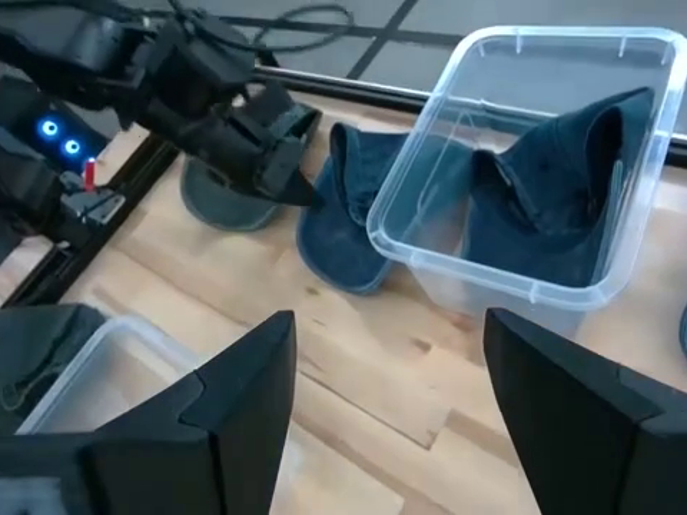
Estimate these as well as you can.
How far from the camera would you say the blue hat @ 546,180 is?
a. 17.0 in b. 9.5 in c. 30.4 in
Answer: a. 17.0 in
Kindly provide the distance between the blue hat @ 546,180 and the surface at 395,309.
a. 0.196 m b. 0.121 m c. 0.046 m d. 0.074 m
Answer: a. 0.196 m
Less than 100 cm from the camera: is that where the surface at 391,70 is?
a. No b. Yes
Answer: a. No
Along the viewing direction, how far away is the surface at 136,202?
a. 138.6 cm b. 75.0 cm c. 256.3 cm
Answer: b. 75.0 cm
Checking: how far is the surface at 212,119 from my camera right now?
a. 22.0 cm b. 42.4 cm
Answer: b. 42.4 cm
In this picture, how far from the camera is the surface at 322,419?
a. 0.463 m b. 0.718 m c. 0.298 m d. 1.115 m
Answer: a. 0.463 m
